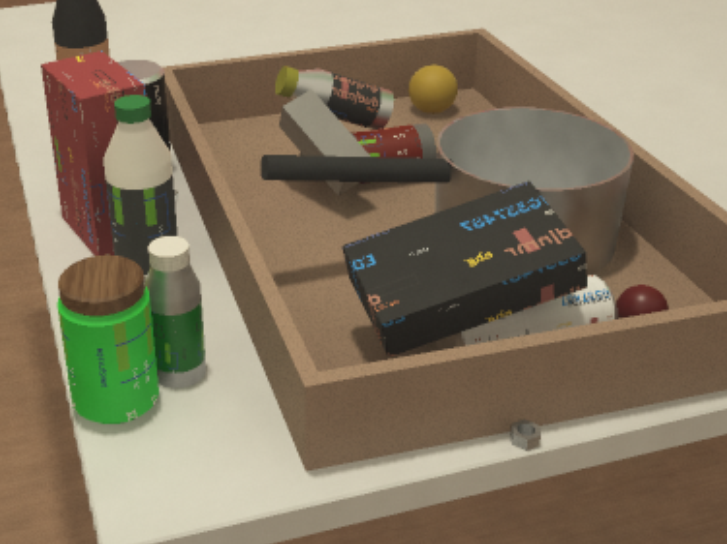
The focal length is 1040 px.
range the pot at pixel 505,159 to the box at pixel 464,268 - 11.6 in.
the box at pixel 464,268 depth - 31.0 in.
relative depth the pot at pixel 505,159 wrt the bottle at pixel 175,314 - 11.2 in.
estimated depth of the surface at 272,126 - 47.5 in.
lens-to-jar at pixel 107,339 distance - 28.3 in.
the bottle at pixel 175,314 ↔ the jar at pixel 107,339 distance - 2.6 in.
